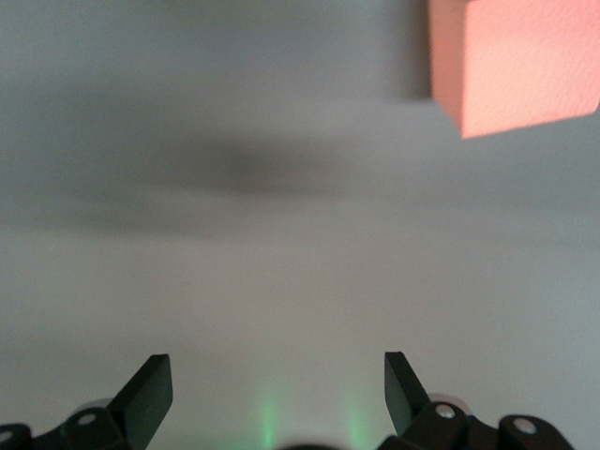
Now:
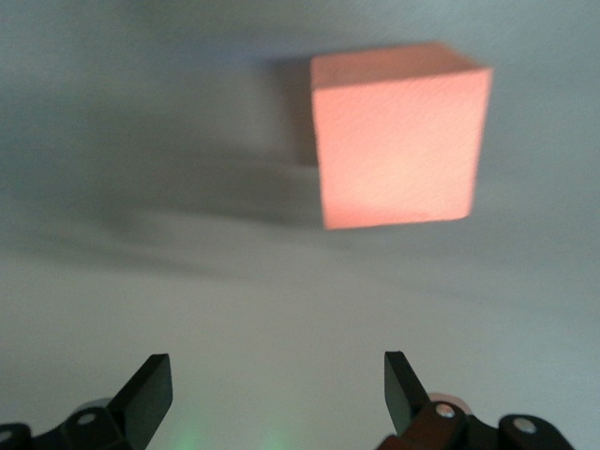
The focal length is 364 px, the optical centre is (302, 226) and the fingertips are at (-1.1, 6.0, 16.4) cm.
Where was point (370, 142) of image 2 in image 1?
[515, 45]
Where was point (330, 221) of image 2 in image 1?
[468, 129]
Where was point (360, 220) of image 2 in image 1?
[497, 124]
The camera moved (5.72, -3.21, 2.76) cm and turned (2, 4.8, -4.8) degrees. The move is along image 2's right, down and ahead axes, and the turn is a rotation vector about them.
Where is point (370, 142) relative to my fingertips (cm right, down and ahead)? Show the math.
Same point in image 1: (515, 45)
Lens distortion: small
Without the rotation = (515, 45) rotated by (-2, -4.8, 4.8) degrees = (486, 84)
Parallax in x = 486 − 370 = 116 px
Pixels from centre = 486 − 302 = 184 px
Depth = (focal length × move right − pixels from centre × move ahead) / parallax = (364 × 5.72 − 184 × 2.76) / 116 = (2082.08 − 507.84) / 116 = 1574.24 / 116 = 13.6 cm
Right of the camera = (x − centre x) × depth / focal length = (370 − 302) × 13.6 / 364 = 2.5 cm
Down from the camera = (y − centre y) × depth / focal length = (142 − 226) × 13.6 / 364 = -3.1 cm
From the fingertips = (right, down, depth) − fingertips = (2.5, -3.1, 13.6) − (-1.1, 6.0, 16.4) = (3.6, -9.1, -2.8) cm
Is that point where the fingertips would close? no
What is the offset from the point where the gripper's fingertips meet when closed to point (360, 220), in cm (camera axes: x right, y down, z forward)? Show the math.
Same point in image 1: (497, 124)
Lens distortion: small
Without the rotation = (497, 124) rotated by (-2, -4.8, 4.8) degrees = (465, 156)
Parallax in x = 465 − 360 = 105 px
Pixels from centre = 465 − 302 = 163 px
Depth = (focal length × move right − pixels from centre × move ahead) / parallax = (364 × 5.72 − 163 × 2.76) / 105 = (2082.08 − 449.88) / 105 = 1632.2 / 105 = 15.5 cm
Right of the camera = (x − centre x) × depth / focal length = (360 − 302) × 15.5 / 364 = 2.5 cm
Down from the camera = (y − centre y) × depth / focal length = (220 − 226) × 15.5 / 364 = -0.3 cm
From the fingertips = (right, down, depth) − fingertips = (2.5, -0.3, 15.5) − (-1.1, 6.0, 16.4) = (3.6, -6.3, -0.9) cm
Is that point where the fingertips would close? no
